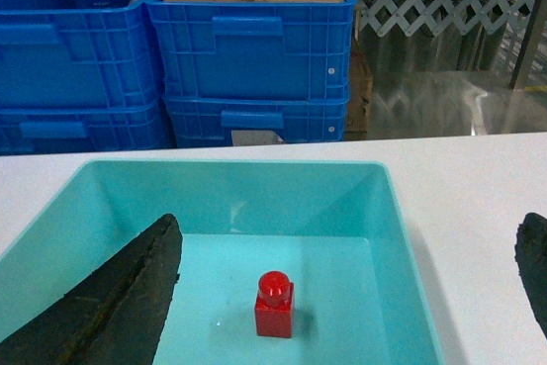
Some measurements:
Please work out how wide the red block is.
3.2 centimetres
how far is the blue box from the red block in real life
12.3 centimetres
